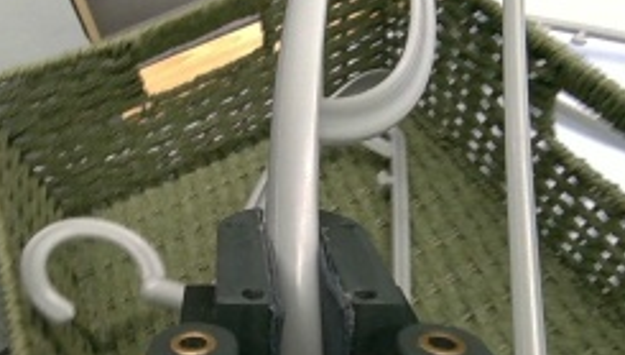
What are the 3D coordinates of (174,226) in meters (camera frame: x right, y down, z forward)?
(-0.089, 0.031, 0.347)

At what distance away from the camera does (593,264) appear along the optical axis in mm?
297

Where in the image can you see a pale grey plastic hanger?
(302,149)

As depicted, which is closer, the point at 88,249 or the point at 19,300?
the point at 19,300

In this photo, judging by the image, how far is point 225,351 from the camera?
69 millimetres

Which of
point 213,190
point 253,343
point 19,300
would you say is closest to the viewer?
point 253,343

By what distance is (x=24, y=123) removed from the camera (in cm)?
30.0

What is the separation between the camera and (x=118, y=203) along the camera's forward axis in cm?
36.1

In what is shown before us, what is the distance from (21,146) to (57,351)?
14.5cm

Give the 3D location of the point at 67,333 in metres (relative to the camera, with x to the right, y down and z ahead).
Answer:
(-0.117, 0.074, 0.246)

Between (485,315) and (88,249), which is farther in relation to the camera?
(88,249)

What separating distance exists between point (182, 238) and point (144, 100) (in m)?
0.089

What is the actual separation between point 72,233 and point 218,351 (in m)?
0.200

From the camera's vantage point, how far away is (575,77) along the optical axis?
258mm

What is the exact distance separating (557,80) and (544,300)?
11.4cm

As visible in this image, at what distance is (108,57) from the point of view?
1.005ft

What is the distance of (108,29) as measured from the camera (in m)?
1.604

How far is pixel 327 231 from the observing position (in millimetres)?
105
